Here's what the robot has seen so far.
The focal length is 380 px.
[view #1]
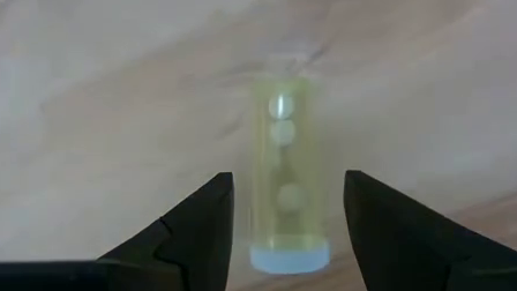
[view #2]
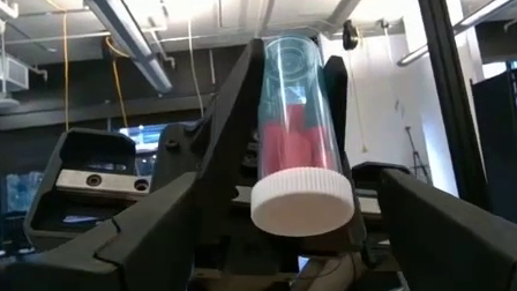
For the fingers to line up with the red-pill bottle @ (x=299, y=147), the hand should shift 0.2 cm to the right.
